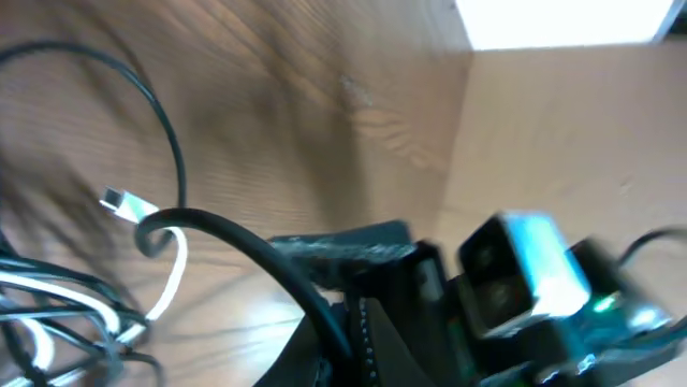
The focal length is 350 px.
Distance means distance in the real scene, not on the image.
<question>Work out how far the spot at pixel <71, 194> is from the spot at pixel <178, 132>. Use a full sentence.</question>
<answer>Between the spot at pixel <71, 194> and the spot at pixel <178, 132>, the distance is 78 mm.</answer>
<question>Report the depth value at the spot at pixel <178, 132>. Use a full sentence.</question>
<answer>The distance from the camera to the spot at pixel <178, 132> comes out to 254 mm.</answer>
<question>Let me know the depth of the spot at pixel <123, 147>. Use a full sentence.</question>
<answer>Relative to the camera, the spot at pixel <123, 147> sits at a depth of 223 mm.</answer>
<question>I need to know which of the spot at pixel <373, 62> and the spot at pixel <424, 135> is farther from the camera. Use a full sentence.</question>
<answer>In this photo, of the spot at pixel <373, 62> and the spot at pixel <424, 135>, the more distant one is the spot at pixel <424, 135>.</answer>
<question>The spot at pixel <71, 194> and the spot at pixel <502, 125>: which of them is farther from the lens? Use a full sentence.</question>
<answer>For the spot at pixel <71, 194> versus the spot at pixel <502, 125>, the deeper object is the spot at pixel <502, 125>.</answer>
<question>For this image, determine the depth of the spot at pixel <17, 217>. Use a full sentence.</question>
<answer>The distance from the camera to the spot at pixel <17, 217> comes out to 185 mm.</answer>
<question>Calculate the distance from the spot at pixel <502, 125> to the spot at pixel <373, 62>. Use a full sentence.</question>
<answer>The spot at pixel <502, 125> and the spot at pixel <373, 62> are 513 mm apart.</answer>
